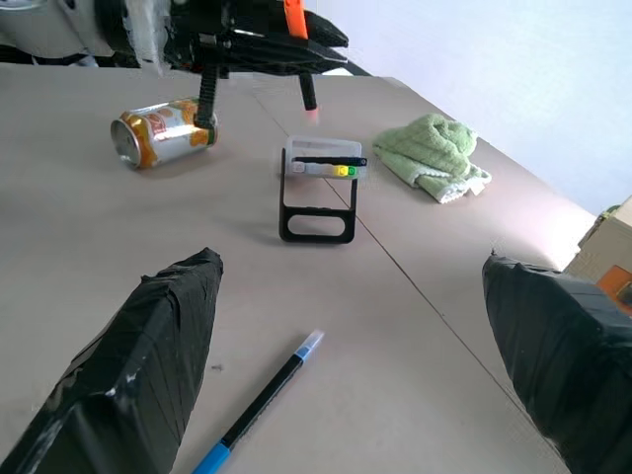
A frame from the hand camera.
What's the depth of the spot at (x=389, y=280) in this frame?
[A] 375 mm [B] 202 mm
[A] 375 mm
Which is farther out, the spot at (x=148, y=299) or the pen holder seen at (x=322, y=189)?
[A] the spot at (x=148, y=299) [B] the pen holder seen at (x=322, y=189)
[B] the pen holder seen at (x=322, y=189)
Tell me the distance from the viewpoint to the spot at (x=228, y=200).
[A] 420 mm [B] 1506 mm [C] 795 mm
[A] 420 mm
